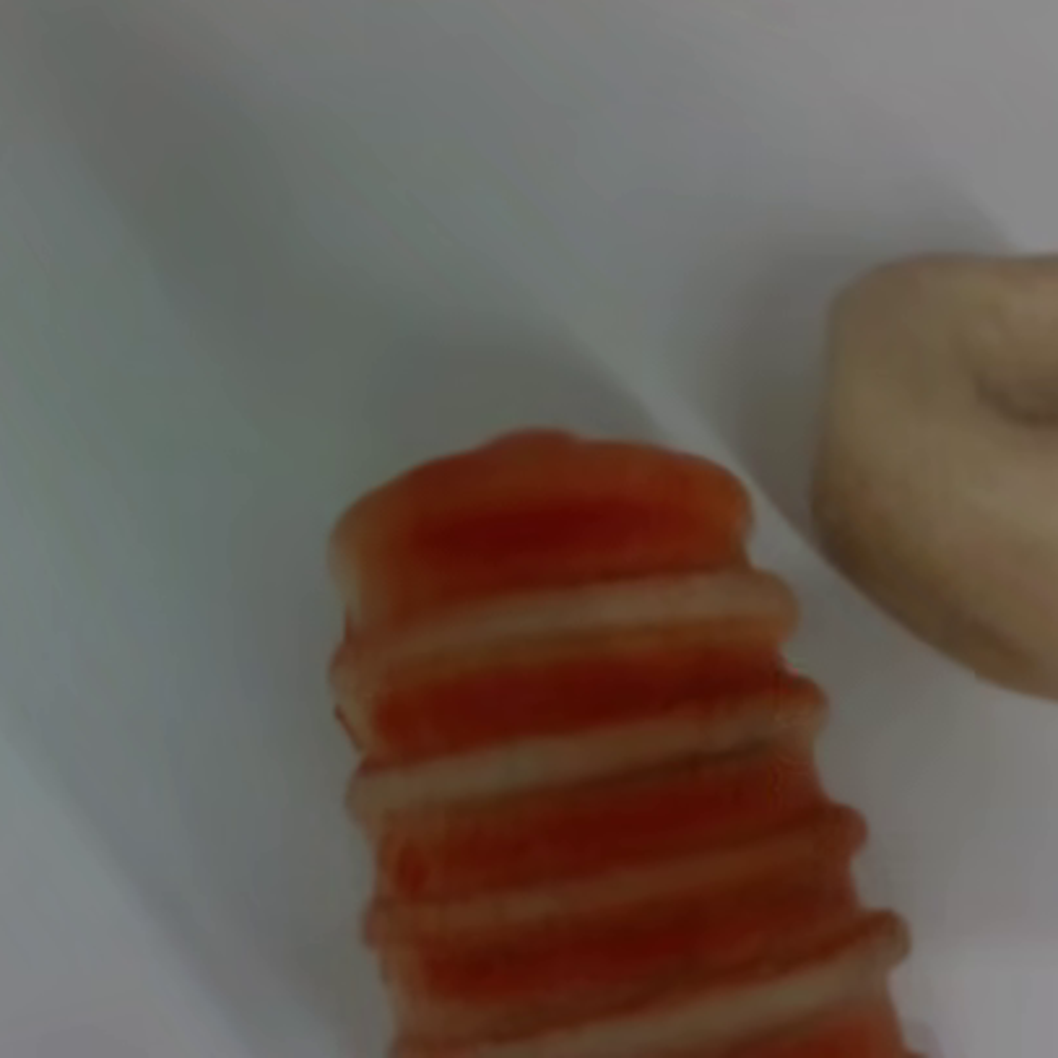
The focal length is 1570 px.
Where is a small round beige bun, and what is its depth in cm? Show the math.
Location: (976, 484)
Endpoints: (976, 258), (976, 671)
Size in the image = 671 - 258 = 413 px
True size ≈ 5.6 cm
Distance from the camera = focal length * true size / size in the image = 1570 * 5.6 / 413 = 21.3 cm
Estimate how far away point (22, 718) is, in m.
0.210
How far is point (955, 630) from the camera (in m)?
0.211
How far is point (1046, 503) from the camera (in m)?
0.196
